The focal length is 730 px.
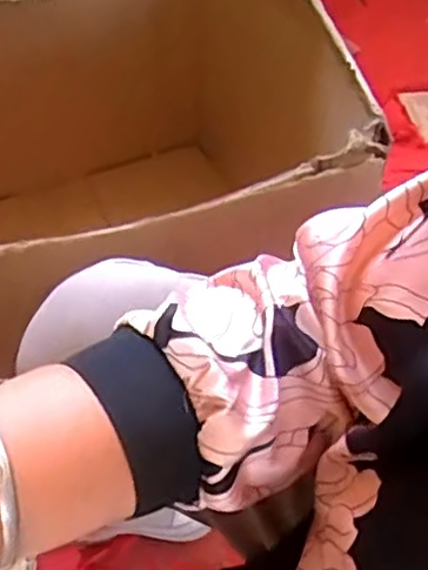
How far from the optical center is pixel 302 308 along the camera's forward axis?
33.0 centimetres

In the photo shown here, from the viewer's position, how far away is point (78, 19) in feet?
3.06

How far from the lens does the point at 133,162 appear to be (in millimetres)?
1114

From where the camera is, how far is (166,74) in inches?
38.42

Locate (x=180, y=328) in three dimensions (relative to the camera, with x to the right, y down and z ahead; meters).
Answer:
(-0.014, 0.019, 0.315)

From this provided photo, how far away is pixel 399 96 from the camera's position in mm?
1223

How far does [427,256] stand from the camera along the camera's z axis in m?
0.28

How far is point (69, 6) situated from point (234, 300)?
69.9 cm

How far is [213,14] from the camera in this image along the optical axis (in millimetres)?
887

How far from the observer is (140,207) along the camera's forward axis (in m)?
1.08

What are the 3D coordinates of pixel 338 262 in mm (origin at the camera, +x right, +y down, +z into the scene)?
(53, -9, 308)

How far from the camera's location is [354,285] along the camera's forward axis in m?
0.32

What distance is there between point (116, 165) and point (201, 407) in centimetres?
86.6

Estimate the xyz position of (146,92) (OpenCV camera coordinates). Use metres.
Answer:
(-0.093, -0.264, 1.012)

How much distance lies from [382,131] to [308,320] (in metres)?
0.41
